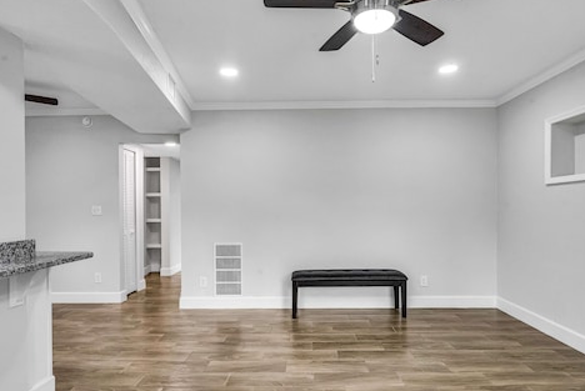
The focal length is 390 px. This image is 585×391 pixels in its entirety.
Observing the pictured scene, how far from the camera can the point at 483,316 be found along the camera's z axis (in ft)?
13.8

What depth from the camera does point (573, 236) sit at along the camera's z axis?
11.0 ft

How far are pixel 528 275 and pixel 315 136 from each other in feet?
8.93

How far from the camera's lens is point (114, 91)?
3.32 metres

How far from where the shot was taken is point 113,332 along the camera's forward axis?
3681 millimetres

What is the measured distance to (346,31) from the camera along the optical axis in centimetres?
235

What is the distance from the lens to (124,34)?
7.89 ft

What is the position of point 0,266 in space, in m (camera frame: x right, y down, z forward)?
(-1.42, 0.35, 1.89)

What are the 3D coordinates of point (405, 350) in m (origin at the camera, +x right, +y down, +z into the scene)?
(0.93, 1.28, 3.17)

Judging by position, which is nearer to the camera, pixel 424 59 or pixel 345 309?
pixel 424 59

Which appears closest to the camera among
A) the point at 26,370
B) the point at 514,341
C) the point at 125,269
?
the point at 26,370

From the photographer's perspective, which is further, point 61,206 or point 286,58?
point 61,206

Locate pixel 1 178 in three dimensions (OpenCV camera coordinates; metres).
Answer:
(-1.54, -0.09, 2.09)

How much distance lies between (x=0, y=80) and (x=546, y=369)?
12.9 ft

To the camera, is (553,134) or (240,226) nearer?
(553,134)

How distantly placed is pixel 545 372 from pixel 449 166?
253 centimetres

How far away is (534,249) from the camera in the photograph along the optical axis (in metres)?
3.88

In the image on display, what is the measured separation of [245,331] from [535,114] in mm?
3556

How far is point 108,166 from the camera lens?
4949mm

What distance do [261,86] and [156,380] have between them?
2890mm

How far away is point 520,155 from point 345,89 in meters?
1.97

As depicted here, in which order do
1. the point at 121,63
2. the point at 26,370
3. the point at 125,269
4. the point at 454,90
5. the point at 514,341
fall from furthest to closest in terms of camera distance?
the point at 125,269 > the point at 454,90 > the point at 514,341 > the point at 121,63 > the point at 26,370

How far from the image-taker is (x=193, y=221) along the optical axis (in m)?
4.67
